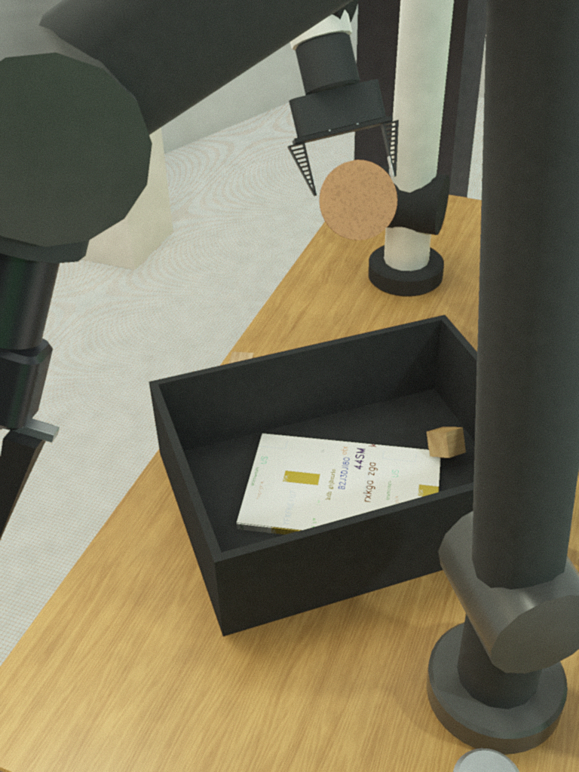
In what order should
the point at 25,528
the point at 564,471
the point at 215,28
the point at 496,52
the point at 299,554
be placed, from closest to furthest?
the point at 215,28 < the point at 496,52 < the point at 564,471 < the point at 299,554 < the point at 25,528

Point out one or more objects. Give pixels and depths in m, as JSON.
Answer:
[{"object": "coaster", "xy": [358, 200], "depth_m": 1.067}]

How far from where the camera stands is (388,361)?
118.9cm

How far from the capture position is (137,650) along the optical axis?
0.932 metres

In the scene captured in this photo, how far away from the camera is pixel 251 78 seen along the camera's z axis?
161.71 inches

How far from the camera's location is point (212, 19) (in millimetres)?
418

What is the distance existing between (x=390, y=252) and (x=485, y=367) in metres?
0.852

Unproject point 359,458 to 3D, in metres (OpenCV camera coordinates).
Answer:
(0.089, 0.092, 1.129)

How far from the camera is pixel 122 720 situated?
0.871 meters

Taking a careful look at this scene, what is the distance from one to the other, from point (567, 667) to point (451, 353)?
0.426 m

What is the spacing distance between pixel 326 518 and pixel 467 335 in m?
0.442

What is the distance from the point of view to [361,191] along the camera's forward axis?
1.066m

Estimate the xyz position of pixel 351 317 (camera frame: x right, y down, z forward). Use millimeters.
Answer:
(97, -106, 1395)

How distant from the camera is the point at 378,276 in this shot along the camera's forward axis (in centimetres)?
143.7

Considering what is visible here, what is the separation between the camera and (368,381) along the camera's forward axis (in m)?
1.199

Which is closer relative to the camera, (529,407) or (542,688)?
(529,407)

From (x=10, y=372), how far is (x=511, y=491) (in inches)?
14.23

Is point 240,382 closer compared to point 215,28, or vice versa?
point 215,28
